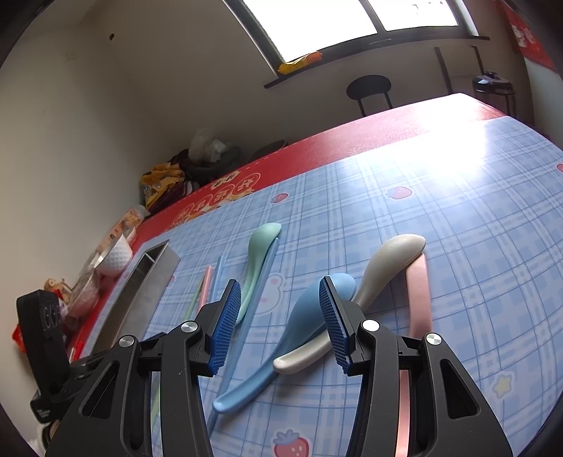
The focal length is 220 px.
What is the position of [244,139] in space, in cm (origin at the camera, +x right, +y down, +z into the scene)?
(-19.9, -56.1, 120.8)

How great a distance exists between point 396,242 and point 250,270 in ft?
0.478

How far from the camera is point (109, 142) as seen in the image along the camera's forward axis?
84.9cm

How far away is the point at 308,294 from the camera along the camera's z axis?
0.519ft

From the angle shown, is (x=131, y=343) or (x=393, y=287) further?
(x=393, y=287)

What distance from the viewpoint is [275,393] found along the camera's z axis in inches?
4.79

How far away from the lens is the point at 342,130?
433 mm

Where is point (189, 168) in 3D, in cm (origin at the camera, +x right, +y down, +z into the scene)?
(-46.7, -34.3, 104.6)

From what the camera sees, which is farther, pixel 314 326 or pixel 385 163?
pixel 385 163

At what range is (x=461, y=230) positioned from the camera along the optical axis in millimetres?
134

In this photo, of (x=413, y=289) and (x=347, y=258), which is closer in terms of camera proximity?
(x=413, y=289)

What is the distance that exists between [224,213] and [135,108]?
1.293m

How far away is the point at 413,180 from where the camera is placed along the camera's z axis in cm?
20.7

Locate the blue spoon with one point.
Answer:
(305, 316)

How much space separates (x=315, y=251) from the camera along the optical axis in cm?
21.0

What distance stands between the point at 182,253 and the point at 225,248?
0.396 ft

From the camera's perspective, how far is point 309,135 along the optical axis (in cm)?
113.4

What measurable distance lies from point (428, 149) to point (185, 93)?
1.344 m
